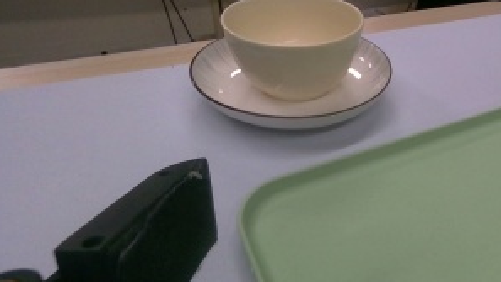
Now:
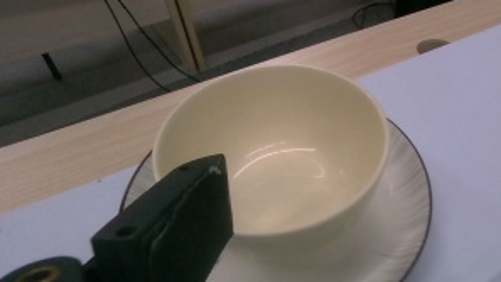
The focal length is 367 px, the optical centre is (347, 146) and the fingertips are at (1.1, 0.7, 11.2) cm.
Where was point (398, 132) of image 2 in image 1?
[376, 45]
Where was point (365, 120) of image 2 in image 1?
[350, 21]
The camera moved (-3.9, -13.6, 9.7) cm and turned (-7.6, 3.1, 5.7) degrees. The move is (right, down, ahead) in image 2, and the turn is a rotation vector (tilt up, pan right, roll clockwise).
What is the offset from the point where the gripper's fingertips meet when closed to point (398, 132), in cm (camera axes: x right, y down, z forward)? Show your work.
Same point in image 1: (376, 45)
Lens distortion: small
Corrected for the turn = (376, 45) rotated by (7.6, -3.1, -5.7) degrees = (344, -11)
Parallax in y = -11 − 132 = -143 px
Pixels from centre = -11 − 146 = -157 px
Depth = (focal length × move down − pixels from centre × move ahead) ÷ parallax = (367 × (-13.6) − (-157) × 9.7) ÷ (-143) = (-4991.2 − (-1522.9)) ÷ (-143) = -3468.3 ÷ (-143) = 24.3 cm
Right of the camera = (x − centre x) × depth ÷ focal length = (398 − 347) × 24.3 ÷ 367 = 3.4 cm
Down from the camera = (y − centre y) × depth ÷ focal length = (132 − 146) × 24.3 ÷ 367 = -0.9 cm
From the fingertips = (right, down, depth) − fingertips = (3.4, -0.9, 24.3) − (1.1, 0.7, 11.2) = (2.3, -1.6, 13.1) cm
If I closed now, would that point be between the fingertips? no
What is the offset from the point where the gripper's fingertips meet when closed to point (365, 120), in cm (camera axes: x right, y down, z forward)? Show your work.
Same point in image 1: (350, 21)
Lens distortion: small
Corrected for the turn = (350, 21) rotated by (7.6, -3.1, -5.7) degrees = (314, -35)
Parallax in y = -35 − 120 = -155 px
Pixels from centre = -35 − 146 = -181 px
Depth = (focal length × move down − pixels from centre × move ahead) ÷ parallax = (367 × (-13.6) − (-181) × 9.7) ÷ (-155) = (-4991.2 − (-1755.7)) ÷ (-155) = -3235.5 ÷ (-155) = 20.9 cm
Right of the camera = (x − centre x) × depth ÷ focal length = (365 − 347) × 20.9 ÷ 367 = 1.0 cm
Down from the camera = (y − centre y) × depth ÷ focal length = (120 − 146) × 20.9 ÷ 367 = -1.5 cm
From the fingertips = (right, down, depth) − fingertips = (1.0, -1.5, 20.9) − (1.1, 0.7, 11.2) = (-0.1, -2.2, 9.7) cm
If I closed now, would that point be between the fingertips? no
